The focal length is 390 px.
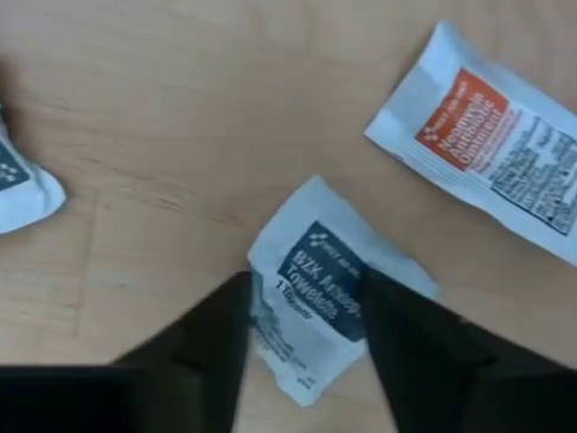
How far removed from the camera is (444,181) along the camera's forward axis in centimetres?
10.3

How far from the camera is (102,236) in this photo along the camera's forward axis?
109 millimetres

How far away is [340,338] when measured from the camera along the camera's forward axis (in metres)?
0.111

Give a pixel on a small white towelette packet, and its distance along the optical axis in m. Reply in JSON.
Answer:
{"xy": [319, 295], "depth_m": 0.108}

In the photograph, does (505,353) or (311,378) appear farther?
(311,378)

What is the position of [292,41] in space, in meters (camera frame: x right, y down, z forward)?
(0.001, -0.042, 0.095)

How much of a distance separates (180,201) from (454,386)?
77 millimetres

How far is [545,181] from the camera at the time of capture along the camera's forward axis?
0.104 meters

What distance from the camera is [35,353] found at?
12.0 cm

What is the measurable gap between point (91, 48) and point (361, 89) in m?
0.068

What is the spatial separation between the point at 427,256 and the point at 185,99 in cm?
7.8

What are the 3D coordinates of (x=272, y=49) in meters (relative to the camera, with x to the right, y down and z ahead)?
(-0.004, -0.040, 0.095)

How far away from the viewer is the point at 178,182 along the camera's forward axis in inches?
4.11

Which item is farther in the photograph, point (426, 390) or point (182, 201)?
point (182, 201)

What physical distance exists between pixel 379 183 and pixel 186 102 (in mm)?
54

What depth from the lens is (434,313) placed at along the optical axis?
78 mm

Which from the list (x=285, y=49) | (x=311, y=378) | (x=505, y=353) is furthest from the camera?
(x=311, y=378)

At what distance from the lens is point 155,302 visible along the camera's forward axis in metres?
0.115

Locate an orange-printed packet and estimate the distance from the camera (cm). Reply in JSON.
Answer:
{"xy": [499, 137], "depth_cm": 10.0}
